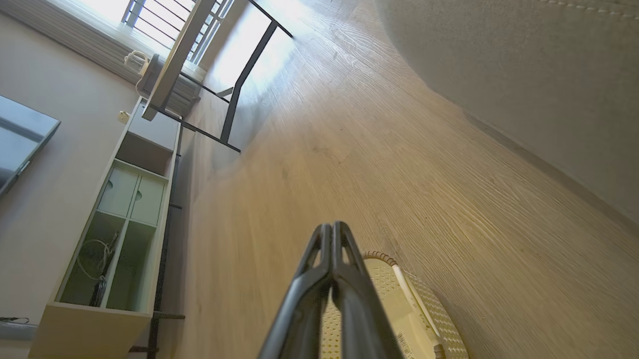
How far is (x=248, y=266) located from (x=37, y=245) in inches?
48.37

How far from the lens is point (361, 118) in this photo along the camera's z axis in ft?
2.741

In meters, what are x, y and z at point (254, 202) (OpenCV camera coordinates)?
(-0.271, 0.096, 1.174)

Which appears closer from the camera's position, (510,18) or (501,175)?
(510,18)

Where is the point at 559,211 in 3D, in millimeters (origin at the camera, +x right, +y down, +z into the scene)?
(352, 47, 385)

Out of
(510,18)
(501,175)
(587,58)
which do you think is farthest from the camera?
(501,175)

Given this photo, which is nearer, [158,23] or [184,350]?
[184,350]

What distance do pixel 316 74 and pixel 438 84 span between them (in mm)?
878

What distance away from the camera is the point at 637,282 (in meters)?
0.296

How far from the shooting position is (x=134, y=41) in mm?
2930

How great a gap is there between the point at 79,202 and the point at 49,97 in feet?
3.609

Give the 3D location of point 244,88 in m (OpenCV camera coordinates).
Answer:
(-0.514, -0.634, 1.956)

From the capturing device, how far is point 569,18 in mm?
150

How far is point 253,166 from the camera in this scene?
4.324 ft

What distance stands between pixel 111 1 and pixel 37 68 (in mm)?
1093

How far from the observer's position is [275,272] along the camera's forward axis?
0.875 m

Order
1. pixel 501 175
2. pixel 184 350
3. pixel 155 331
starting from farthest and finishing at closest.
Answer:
pixel 155 331 → pixel 184 350 → pixel 501 175

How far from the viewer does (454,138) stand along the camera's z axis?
567 mm

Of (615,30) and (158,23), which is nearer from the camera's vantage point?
(615,30)

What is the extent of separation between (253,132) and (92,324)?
1068 millimetres

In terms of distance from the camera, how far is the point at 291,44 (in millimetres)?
1576

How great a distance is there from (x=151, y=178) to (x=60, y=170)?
0.600 m

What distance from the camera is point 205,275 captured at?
50.19 inches
